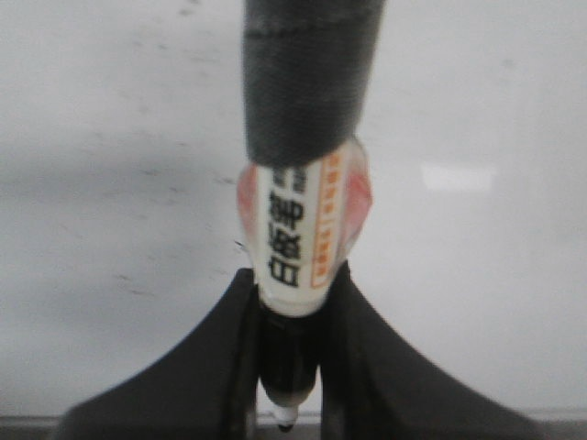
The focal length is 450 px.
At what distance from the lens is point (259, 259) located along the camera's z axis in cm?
9.0

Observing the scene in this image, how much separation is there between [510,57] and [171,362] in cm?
13.5

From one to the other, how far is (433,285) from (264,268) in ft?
0.514

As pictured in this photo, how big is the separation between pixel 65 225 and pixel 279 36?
16.6 centimetres

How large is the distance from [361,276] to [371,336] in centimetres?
13.8

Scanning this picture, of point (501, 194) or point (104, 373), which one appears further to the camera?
point (104, 373)

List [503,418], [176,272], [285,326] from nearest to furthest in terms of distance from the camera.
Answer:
1. [503,418]
2. [285,326]
3. [176,272]

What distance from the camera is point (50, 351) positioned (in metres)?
0.259

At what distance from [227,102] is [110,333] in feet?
0.536

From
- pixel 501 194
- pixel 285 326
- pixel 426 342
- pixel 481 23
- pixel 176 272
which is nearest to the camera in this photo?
pixel 285 326

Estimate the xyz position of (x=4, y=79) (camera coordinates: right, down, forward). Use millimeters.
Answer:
(-95, -39, 148)

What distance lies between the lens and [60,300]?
0.227m

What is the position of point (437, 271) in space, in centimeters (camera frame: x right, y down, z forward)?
(6.9, 3.5, 21.7)

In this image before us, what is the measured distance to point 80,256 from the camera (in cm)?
20.5

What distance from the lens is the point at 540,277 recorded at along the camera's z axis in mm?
220

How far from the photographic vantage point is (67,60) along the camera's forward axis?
14.4 centimetres

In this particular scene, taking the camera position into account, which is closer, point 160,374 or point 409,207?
point 160,374

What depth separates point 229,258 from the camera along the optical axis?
0.208 metres

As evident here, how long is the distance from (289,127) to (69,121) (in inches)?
4.73

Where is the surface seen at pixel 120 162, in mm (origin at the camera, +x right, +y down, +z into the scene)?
(-66, -14, 171)

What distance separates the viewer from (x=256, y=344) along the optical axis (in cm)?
9.4

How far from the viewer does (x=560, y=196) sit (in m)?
0.185

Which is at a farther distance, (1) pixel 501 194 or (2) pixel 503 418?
(1) pixel 501 194
